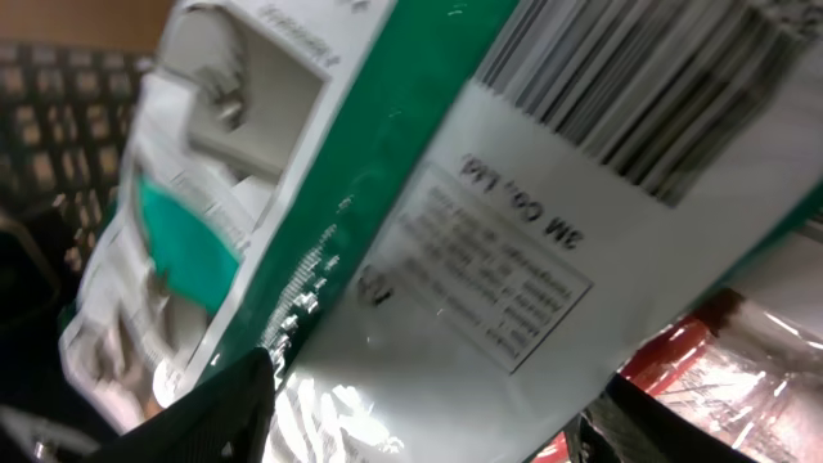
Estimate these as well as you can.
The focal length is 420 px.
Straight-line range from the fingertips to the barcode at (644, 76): 7.6 centimeters.
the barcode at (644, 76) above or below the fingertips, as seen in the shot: Above.
